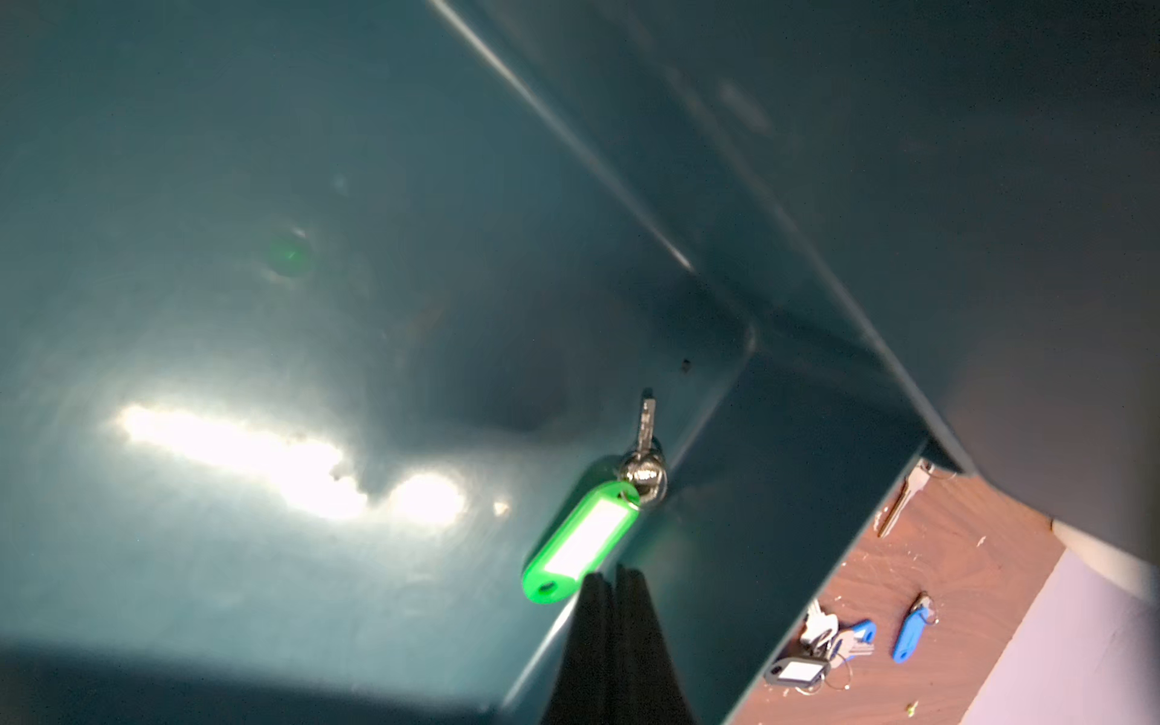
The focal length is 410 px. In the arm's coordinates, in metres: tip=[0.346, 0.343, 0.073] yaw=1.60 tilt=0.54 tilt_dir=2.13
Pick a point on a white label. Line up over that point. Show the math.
White label: pixel (580, 544)
Going straight down, the gripper lands at: (526, 495)
Error right in the picture ≈ 0.017 m
Error up in the picture ≈ -0.020 m
Picture right, in the arm's axes = (cos(yaw), sin(yaw)) = (cos(1.60), sin(1.60)) = (-0.029, 1.000)
Picture up, in the arm's axes = (-sin(yaw), cos(yaw)) = (-1.000, -0.029)
Move = error right * picture right + error up * picture up = 0.017 * (-0.029, 1.000) + (-0.020) * (-1.000, -0.029) = (0.020, 0.018) m
New position = tip + move = (0.346, 0.343) + (0.020, 0.018) = (0.366, 0.361) m
Distance to move = sqrt(0.020^2 + 0.018^2) = 0.027 m
Lined up before the move (within 0.02 m)? 0.027 >= 0.02, so no
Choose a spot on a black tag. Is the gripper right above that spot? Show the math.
Black tag: pixel (793, 672)
Going straight down, the gripper lands at: (526, 495)
Error right in the picture ≈ 0.168 m
Error up in the picture ≈ -0.154 m
Picture right, in the arm's axes = (cos(yaw), sin(yaw)) = (cos(1.60), sin(1.60)) = (-0.029, 1.000)
Picture up, in the arm's axes = (-sin(yaw), cos(yaw)) = (-1.000, -0.029)
Move = error right * picture right + error up * picture up = 0.168 * (-0.029, 1.000) + (-0.154) * (-1.000, -0.029) = (0.149, 0.172) m
New position = tip + move = (0.346, 0.343) + (0.149, 0.172) = (0.495, 0.515) m
Distance to move = sqrt(0.149^2 + 0.172^2) = 0.228 m
Lined up (within 0.02 m)? 0.228 >= 0.02, so no
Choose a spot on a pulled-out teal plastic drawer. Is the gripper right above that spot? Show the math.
Pulled-out teal plastic drawer: pixel (251, 314)
Going straight down, the gripper lands at: (526, 495)
Error right in the picture ≈ -0.065 m
Error up in the picture ≈ 0.060 m
Picture right, in the arm's axes = (cos(yaw), sin(yaw)) = (cos(1.60), sin(1.60)) = (-0.029, 1.000)
Picture up, in the arm's axes = (-sin(yaw), cos(yaw)) = (-1.000, -0.029)
Move = error right * picture right + error up * picture up = -0.065 * (-0.029, 1.000) + 0.060 * (-1.000, -0.029) = (-0.058, -0.067) m
New position = tip + move = (0.346, 0.343) + (-0.058, -0.067) = (0.288, 0.276) m
Distance to move = sqrt((-0.058)^2 + (-0.067)^2) = 0.089 m
Lined up (within 0.02 m)? 0.089 >= 0.02, so no
